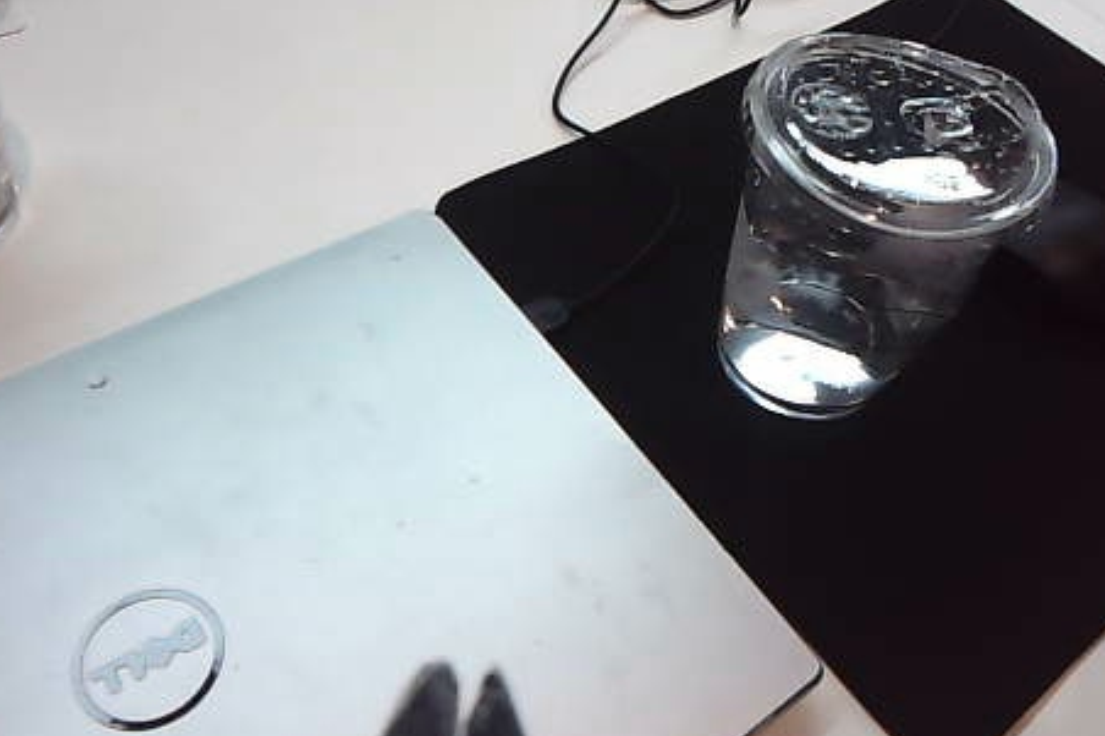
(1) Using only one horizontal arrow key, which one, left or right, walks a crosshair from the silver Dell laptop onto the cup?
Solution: right
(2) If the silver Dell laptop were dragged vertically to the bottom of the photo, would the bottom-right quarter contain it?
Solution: no
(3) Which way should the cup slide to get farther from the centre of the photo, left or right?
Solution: right
